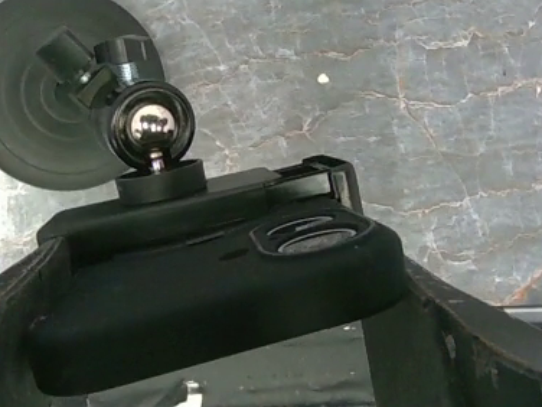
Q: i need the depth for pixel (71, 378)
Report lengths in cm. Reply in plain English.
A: The camera sees pixel (71, 378) at a depth of 10.3 cm.
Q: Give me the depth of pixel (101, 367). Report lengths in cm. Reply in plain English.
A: Relative to the camera, pixel (101, 367) sits at a depth of 10.4 cm.
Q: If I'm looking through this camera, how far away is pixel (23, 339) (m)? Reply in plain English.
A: The estimated depth of pixel (23, 339) from the camera is 0.106 m.
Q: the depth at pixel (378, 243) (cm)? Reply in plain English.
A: From the viewpoint of this photo, pixel (378, 243) is 11.0 cm away.
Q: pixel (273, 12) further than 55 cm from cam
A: No.
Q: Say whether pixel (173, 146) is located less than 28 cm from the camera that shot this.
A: Yes.
